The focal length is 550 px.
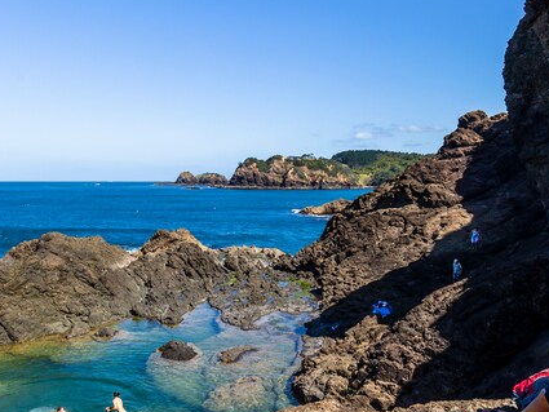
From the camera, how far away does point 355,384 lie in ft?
58.2

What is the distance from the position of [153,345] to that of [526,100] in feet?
67.5

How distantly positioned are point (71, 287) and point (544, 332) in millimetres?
22640

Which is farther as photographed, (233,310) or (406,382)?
(233,310)

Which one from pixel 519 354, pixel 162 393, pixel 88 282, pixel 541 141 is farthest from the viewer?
pixel 88 282

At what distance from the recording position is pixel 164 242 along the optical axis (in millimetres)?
38743

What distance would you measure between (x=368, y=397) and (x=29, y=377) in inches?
533

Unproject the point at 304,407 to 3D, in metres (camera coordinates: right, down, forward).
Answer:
(0.49, 3.47, 9.45)

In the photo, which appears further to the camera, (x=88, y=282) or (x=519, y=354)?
(x=88, y=282)

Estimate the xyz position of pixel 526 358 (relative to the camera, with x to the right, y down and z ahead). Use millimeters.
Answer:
(6660, 4059, 14814)

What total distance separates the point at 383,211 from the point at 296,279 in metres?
7.49

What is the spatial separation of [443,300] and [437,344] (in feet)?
7.23

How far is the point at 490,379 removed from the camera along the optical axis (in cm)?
1539

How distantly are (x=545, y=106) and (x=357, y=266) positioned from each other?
49.3 ft

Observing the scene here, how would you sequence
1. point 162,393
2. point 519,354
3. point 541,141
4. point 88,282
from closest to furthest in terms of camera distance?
1. point 519,354
2. point 162,393
3. point 541,141
4. point 88,282

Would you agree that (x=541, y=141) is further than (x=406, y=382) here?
Yes

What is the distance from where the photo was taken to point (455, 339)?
17.2 meters

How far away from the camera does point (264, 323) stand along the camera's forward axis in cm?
2897

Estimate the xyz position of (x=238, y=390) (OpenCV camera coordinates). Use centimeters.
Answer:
(-133, 663, 1963)

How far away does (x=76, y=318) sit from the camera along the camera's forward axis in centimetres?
2800

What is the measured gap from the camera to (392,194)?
129 ft

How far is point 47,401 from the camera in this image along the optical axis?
19.2 metres

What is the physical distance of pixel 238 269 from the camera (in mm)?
38188
